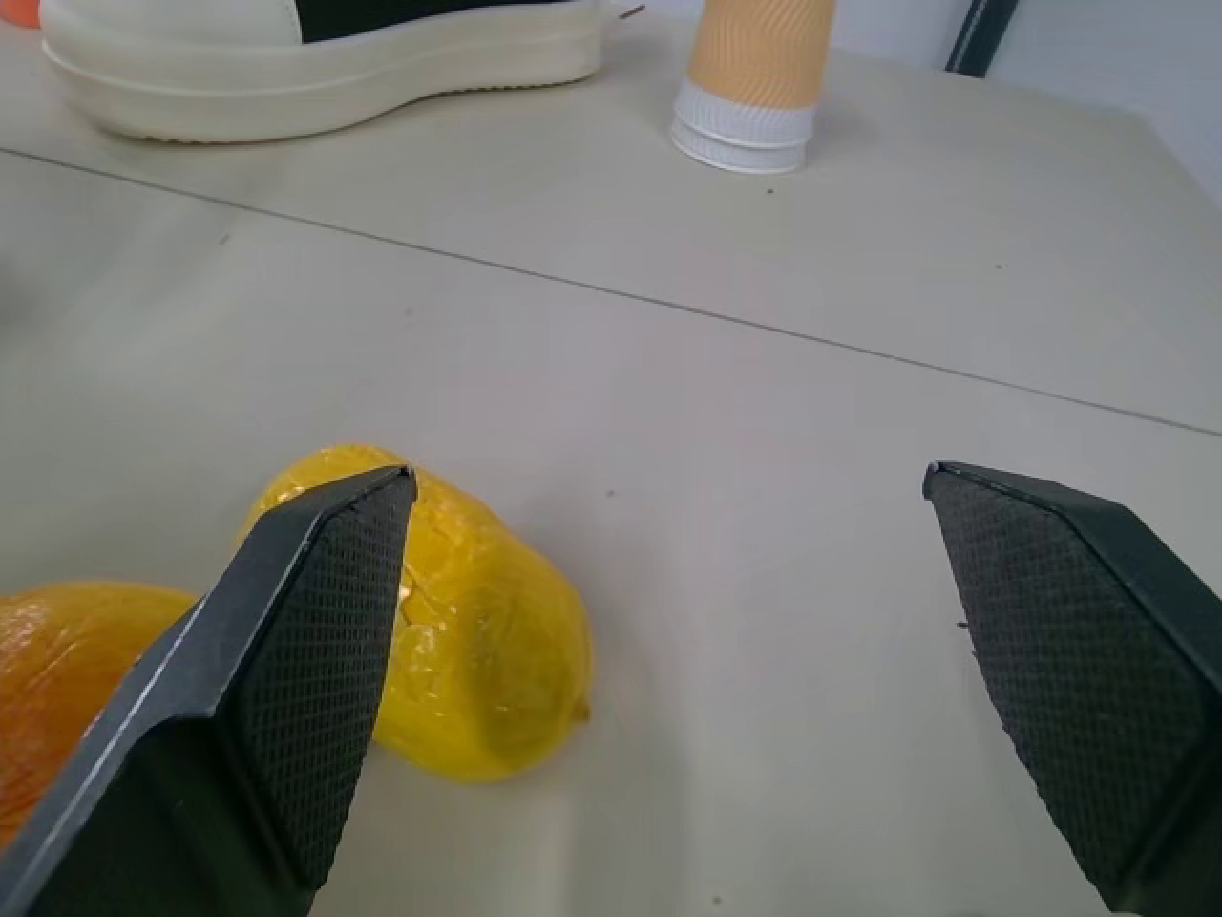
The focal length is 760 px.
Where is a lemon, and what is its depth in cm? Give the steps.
Location: (489, 669)
Opposite edges: (473, 779), (511, 532)
Size in the image = √((511 − 473)² + (779 − 532)²) = 250 px
True size ≈ 4.5 cm
Distance from the camera = focal length × true size / size in the image = 760 × 4.5 / 250 = 13.7 cm
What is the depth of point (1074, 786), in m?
0.071
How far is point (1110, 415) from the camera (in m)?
0.266
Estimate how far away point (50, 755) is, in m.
0.105
